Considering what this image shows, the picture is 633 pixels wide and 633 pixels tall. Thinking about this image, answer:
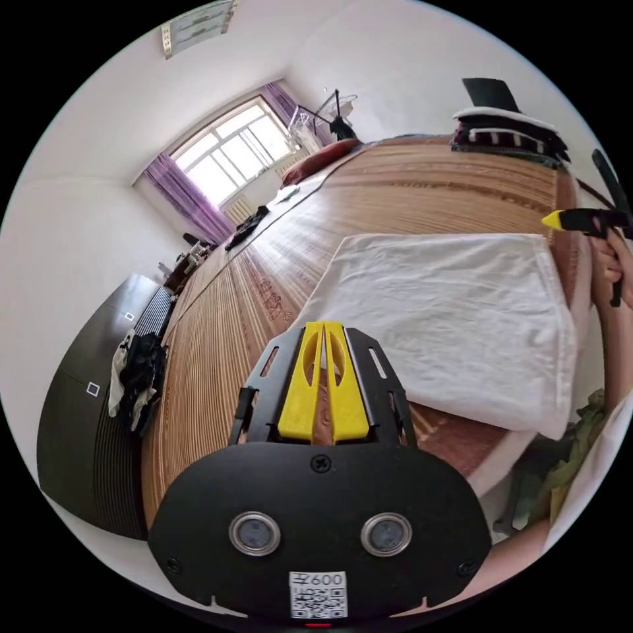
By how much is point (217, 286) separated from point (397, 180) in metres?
1.069

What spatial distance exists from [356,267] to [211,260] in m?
1.827

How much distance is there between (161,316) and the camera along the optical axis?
170.2cm

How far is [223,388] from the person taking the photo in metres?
0.468

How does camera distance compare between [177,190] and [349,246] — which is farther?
[177,190]

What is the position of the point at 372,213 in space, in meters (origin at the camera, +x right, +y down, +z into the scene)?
(0.179, -0.365, 0.552)

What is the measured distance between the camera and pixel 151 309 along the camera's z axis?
1.616m

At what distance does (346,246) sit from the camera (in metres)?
0.513

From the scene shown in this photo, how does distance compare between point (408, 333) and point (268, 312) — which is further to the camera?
point (268, 312)

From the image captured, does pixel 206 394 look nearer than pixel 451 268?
No

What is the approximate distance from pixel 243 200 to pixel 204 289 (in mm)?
4175

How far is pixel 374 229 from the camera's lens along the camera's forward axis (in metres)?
0.501

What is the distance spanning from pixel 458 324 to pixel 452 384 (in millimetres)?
95

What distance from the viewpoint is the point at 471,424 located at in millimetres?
172

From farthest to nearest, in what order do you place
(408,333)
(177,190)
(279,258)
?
(177,190), (279,258), (408,333)

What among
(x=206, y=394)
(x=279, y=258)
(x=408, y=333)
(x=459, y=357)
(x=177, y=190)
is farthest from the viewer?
(x=177, y=190)

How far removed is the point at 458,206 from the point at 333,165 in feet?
4.434

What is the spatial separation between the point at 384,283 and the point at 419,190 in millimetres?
446

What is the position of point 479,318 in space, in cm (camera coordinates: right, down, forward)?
(24.8, -0.7, 22.6)

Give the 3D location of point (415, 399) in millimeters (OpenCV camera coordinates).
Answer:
(136, 109, 231)

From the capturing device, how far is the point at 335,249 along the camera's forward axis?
545 mm

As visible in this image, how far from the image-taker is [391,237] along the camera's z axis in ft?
1.396

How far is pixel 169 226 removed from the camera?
333.1 centimetres
